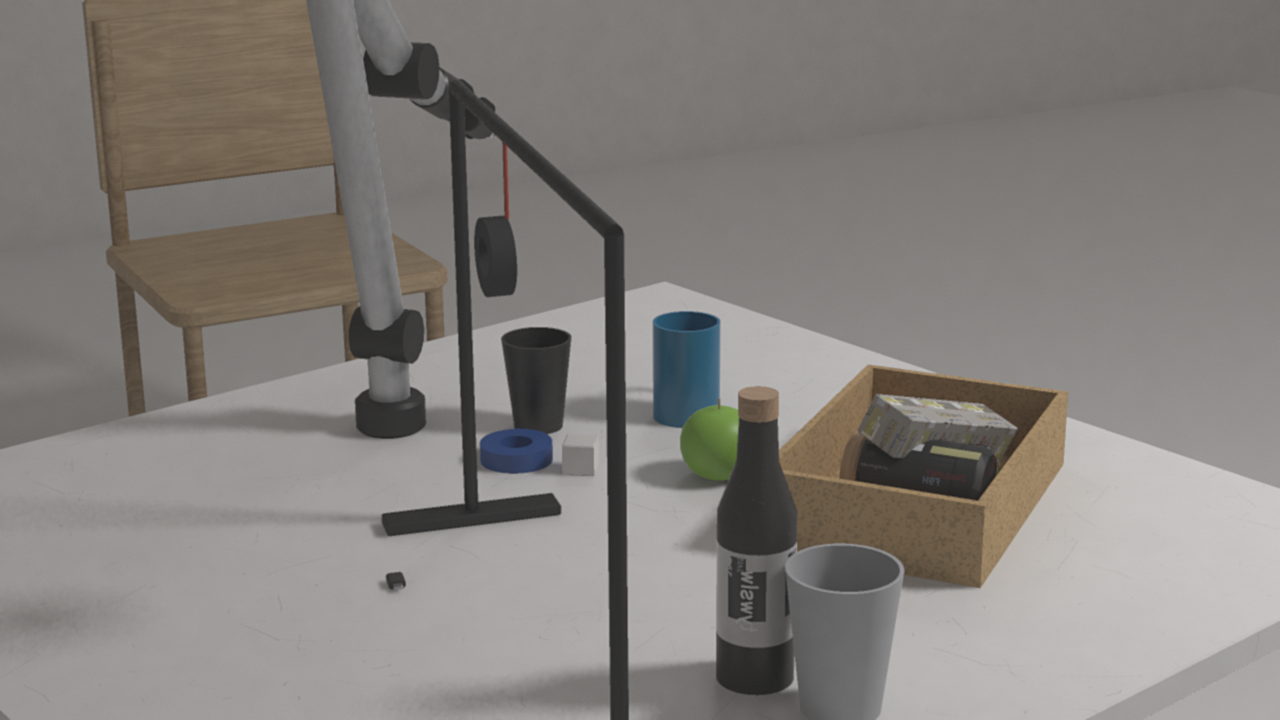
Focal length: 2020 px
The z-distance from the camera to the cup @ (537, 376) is 2.0 m.
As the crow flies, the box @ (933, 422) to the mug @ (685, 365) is 0.3 m.
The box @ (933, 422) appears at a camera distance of 1.8 m.
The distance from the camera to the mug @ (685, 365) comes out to 2.0 m.
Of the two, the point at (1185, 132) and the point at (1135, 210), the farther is the point at (1185, 132).
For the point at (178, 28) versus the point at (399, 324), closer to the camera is the point at (399, 324).
